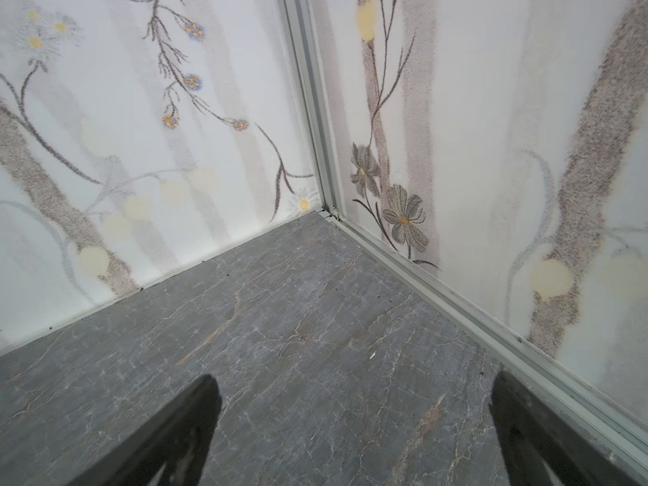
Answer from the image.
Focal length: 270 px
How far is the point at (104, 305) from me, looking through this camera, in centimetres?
47.1 centimetres from the camera.
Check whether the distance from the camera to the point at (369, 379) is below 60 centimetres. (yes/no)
yes
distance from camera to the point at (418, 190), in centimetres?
It's 36.9 centimetres away.
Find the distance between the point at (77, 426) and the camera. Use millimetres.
I'd say 301 millimetres.
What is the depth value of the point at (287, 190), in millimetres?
I'd say 565 millimetres.
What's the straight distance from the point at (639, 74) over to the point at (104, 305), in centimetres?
Around 66.1 centimetres, point to point.
